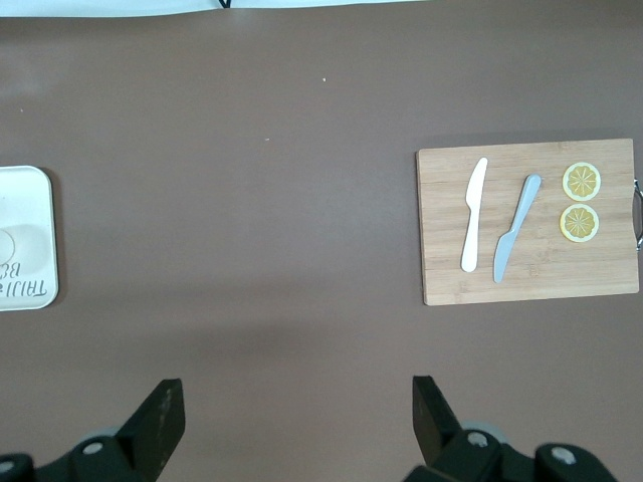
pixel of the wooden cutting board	(x=527, y=224)
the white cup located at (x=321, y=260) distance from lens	no white cup in view
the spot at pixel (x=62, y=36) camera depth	59.3 cm
